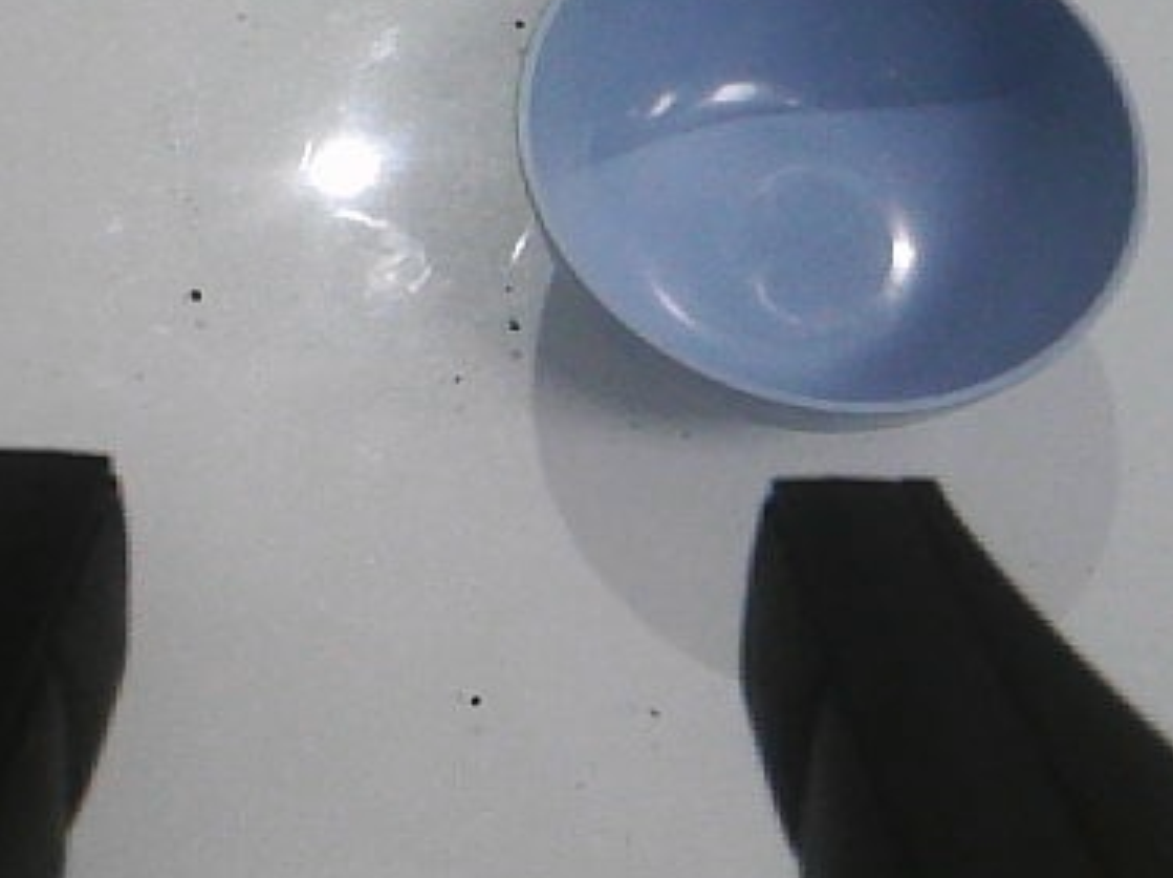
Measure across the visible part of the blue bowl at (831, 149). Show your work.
Physical span: about 13.3 cm
Opposite edges: (538, 28), (1119, 270)
Apparent span = sqrt((1119 - 538)^2 + (270 - 28)^2) = 629 px
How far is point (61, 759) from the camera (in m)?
0.10
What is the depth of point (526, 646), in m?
0.34
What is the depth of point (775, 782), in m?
0.11
